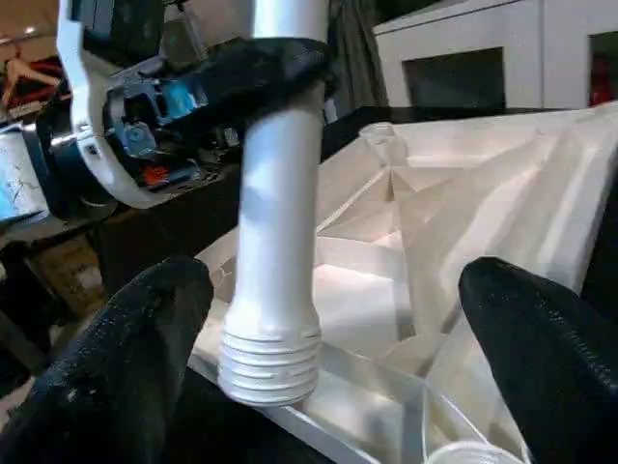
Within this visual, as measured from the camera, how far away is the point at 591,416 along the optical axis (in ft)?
0.205

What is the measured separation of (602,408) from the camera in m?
0.061

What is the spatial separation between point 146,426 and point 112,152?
14.9 centimetres

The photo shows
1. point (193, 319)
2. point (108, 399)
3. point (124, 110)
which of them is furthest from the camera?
point (124, 110)

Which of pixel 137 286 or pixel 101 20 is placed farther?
pixel 101 20

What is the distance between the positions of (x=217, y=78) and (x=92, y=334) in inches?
4.85

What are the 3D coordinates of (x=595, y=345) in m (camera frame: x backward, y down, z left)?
(-0.065, 0.019, -0.050)

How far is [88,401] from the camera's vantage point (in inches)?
2.22

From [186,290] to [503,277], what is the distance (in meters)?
0.072

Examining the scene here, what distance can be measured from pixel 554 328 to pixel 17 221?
23.8 cm

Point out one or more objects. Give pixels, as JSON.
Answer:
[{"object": "corner socket", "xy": [463, 452]}]

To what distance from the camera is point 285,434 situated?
26.8 cm

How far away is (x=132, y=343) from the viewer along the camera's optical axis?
0.065 m

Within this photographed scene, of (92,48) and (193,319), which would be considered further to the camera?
(92,48)

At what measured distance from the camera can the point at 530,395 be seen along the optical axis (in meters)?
0.077

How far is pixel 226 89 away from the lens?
0.156 meters

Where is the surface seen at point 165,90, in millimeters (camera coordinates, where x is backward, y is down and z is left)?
(-166, -64, 62)

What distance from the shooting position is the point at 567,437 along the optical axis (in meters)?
0.068
